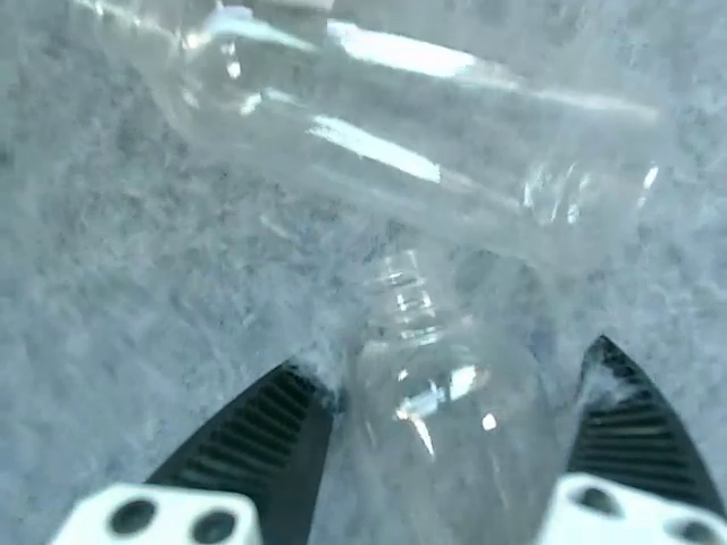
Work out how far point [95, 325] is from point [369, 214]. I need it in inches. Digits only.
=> 2.9
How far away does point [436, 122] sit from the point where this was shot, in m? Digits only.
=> 0.125
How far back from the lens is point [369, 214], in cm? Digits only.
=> 12.6
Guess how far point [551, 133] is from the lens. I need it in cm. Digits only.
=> 12.5
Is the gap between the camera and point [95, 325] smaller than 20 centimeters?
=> yes
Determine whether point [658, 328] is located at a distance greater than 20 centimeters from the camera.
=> no
